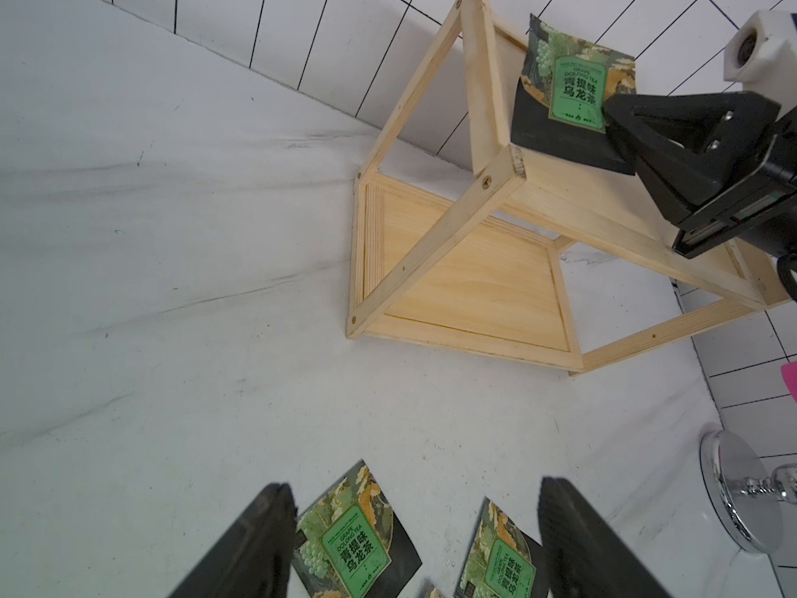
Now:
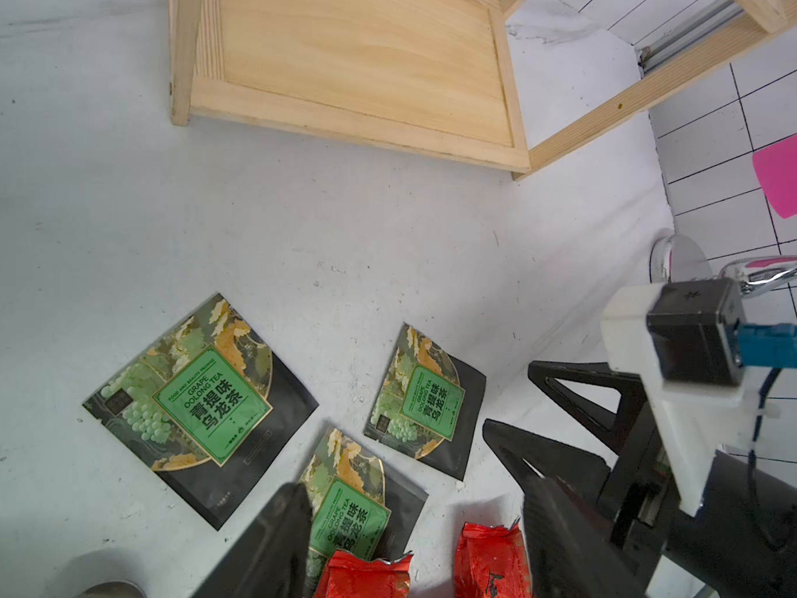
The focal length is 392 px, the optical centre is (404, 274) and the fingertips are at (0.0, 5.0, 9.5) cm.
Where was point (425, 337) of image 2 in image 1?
[502, 512]
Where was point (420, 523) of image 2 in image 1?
out of view
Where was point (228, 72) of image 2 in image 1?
[384, 308]
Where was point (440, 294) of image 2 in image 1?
[513, 473]
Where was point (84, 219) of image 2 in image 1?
[293, 401]
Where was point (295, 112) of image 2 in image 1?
[422, 332]
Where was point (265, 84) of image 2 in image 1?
[404, 314]
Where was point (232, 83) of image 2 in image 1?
[386, 315]
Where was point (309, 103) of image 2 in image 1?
[430, 325]
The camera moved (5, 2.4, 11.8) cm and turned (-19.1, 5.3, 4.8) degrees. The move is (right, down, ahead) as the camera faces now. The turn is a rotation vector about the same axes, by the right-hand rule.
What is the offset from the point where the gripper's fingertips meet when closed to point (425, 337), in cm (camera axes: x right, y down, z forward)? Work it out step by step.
Same point in image 1: (502, 512)
Lens distortion: small
Corrected for the turn = (502, 512) rotated by (19.1, -5.3, -4.8) degrees = (466, 350)
Shift in x = 466 - 425 = 41 px
Pixels from centre = 466 - 404 = 62 px
Depth = (focal length × move right - pixels from centre × move ahead) / shift = (392 × 5 - 62 × 11.8) / 41 = (1960 - 731.6) / 41 = 1228.4 / 41 = 30.0 cm
Right of the camera ≈ 1.6 cm
Down from the camera ≈ 4.5 cm
From the fingertips = (right, down, depth) - fingertips = (1.6, 4.5, 30.0) - (0.0, 5.0, 9.5) = (1.6, -0.5, 20.5) cm
Would closing now pinch that exact spot? no
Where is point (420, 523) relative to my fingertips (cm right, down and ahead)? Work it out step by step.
Same point in image 1: out of view, so can't triangulate
Depth by eye ≈ 27.1 cm
Right of the camera ≈ 1.1 cm
Down from the camera ≈ 16.2 cm
From the fingertips = (right, down, depth) - fingertips = (1.1, 16.2, 27.1) - (0.0, 5.0, 9.5) = (1.1, 11.2, 17.6) cm
Would closing now pinch that exact spot? no
